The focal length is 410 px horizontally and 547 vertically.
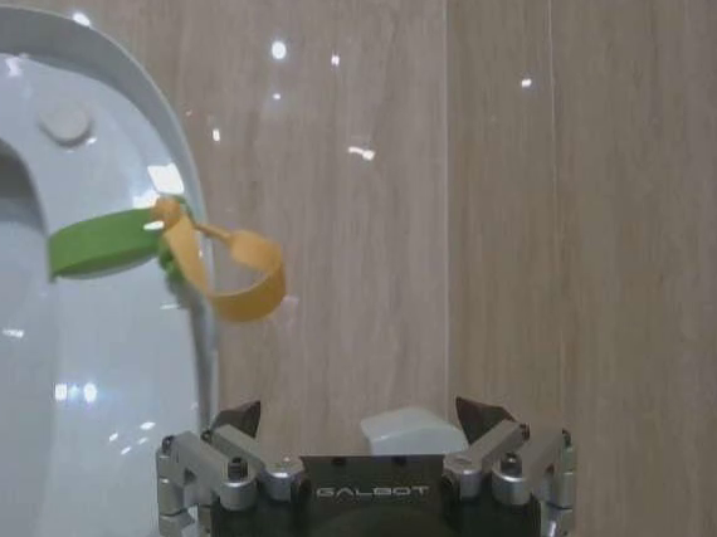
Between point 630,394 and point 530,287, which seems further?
point 530,287

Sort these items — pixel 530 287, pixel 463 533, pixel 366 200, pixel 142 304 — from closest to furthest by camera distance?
pixel 463 533 < pixel 142 304 < pixel 530 287 < pixel 366 200

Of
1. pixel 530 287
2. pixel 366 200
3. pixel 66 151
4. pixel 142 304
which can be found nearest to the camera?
pixel 142 304

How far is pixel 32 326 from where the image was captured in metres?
0.302

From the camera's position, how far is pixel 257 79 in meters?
0.640

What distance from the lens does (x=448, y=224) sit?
67.2 cm

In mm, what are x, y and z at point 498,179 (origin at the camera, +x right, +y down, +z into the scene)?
(182, -87, 542)

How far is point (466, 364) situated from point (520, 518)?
1.635 ft

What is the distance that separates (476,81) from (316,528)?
60.1cm

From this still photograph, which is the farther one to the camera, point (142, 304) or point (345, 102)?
point (345, 102)

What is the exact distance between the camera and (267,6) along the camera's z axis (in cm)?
65.7

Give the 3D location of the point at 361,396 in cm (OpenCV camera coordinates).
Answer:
(0.4, 14.6, 61.6)

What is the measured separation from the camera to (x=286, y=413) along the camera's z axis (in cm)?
59.6

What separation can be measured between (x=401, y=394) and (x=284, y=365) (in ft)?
0.596

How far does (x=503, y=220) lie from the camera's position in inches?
20.72

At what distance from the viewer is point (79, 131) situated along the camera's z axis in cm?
30.9

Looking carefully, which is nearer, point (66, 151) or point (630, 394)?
point (66, 151)

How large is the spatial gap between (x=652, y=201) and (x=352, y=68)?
0.472m

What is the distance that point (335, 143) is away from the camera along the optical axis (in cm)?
65.5

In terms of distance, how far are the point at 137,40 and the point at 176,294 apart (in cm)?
46.6

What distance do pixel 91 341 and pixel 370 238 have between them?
0.439 metres

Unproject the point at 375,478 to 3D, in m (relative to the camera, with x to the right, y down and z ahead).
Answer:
(0.005, 0.047, 0.121)

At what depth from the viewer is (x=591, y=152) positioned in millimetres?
392
